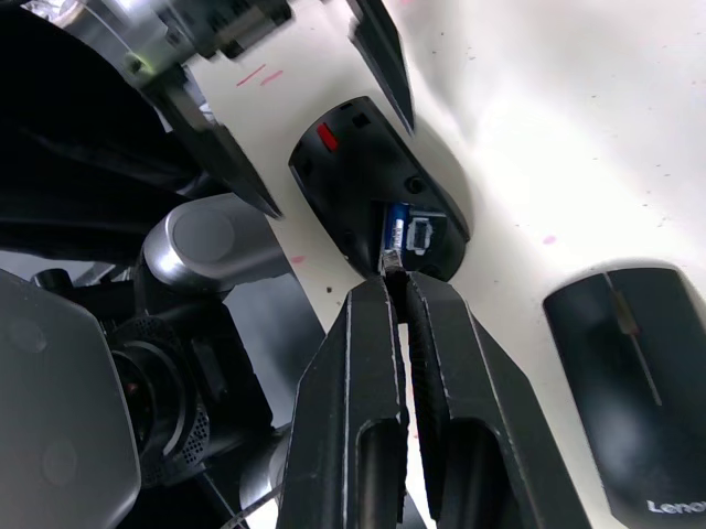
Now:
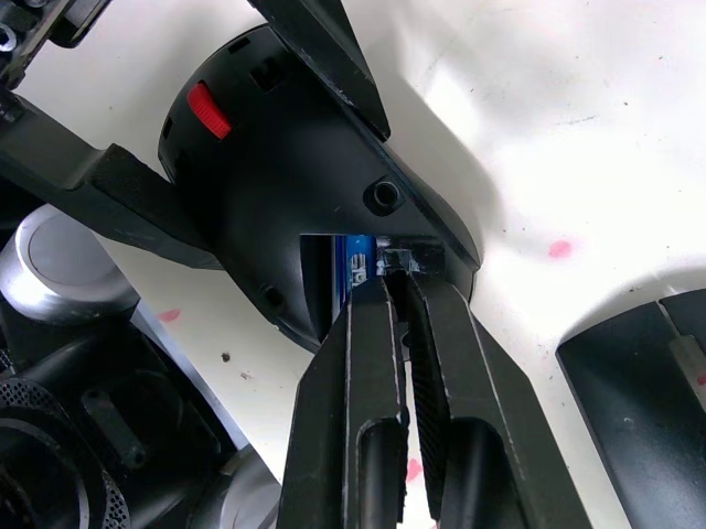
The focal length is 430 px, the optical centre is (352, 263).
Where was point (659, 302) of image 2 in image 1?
[606, 274]
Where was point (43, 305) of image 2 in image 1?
[173, 272]
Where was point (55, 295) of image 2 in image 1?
[183, 266]
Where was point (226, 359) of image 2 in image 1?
[329, 291]
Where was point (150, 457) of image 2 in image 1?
[229, 399]
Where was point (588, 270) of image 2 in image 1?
[566, 253]
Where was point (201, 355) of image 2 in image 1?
[314, 288]
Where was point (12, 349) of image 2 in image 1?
[145, 300]
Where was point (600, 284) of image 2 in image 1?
[572, 263]
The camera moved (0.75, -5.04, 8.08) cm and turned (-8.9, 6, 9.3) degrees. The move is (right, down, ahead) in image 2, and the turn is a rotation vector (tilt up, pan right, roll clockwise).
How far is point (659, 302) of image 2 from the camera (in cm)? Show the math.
In image 1: (606, 274)
Lens distortion: small
With the camera's turn undone = (606, 274) rotated by (8.9, -6, -9.3) degrees = (545, 172)
Shift in y = 172 - 302 = -130 px
Pixels from centre = 172 - 263 = -91 px
Depth = (focal length * move down - pixels from centre * move ahead) / shift = (430 * (-5.04) - (-91) * 8.08) / (-130) = (-2167.2 - (-735.28)) / (-130) = -1431.92 / (-130) = 11.0 cm
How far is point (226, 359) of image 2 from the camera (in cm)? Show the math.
In image 1: (329, 291)
Lens distortion: small
With the camera's turn undone = (329, 291) rotated by (8.9, -6, -9.3) degrees = (283, 231)
Shift in y = 231 - 359 = -128 px
Pixels from centre = 231 - 263 = -32 px
Depth = (focal length * move down - pixels from centre * move ahead) / shift = (430 * (-5.04) - (-32) * 8.08) / (-128) = (-2167.2 - (-258.56)) / (-128) = -1908.64 / (-128) = 14.9 cm
